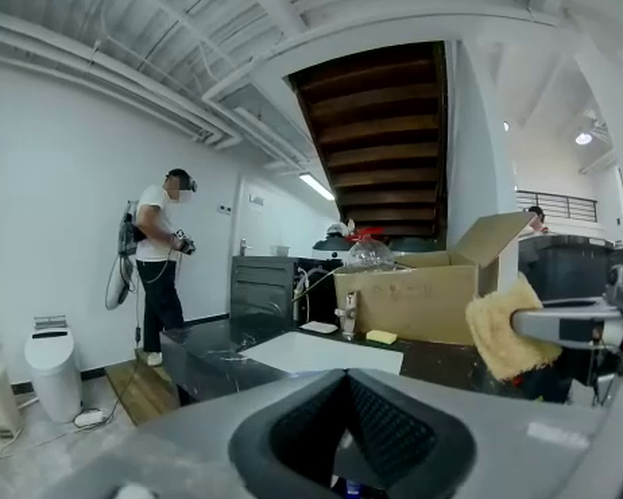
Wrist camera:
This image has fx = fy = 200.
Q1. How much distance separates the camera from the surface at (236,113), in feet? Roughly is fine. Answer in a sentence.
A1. From where the picture was taken, the surface at (236,113) is about 6 ft away.

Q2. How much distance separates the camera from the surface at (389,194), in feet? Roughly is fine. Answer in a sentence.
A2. From where the picture was taken, the surface at (389,194) is about 7 ft away.

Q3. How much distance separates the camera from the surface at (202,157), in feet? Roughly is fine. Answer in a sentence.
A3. From where the picture was taken, the surface at (202,157) is about 8 ft away.

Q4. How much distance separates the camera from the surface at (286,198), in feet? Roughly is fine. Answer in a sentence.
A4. From where the picture was taken, the surface at (286,198) is about 13 ft away.

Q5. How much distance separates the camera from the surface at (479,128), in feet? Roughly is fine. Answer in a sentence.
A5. From where the picture was taken, the surface at (479,128) is about 3 ft away.

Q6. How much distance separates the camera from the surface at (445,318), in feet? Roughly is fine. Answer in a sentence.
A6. From where the picture was taken, the surface at (445,318) is about 2 ft away.

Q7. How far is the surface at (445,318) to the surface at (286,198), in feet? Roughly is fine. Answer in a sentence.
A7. In the real scene, the surface at (445,318) and the surface at (286,198) are separated by 12 ft, point to point.

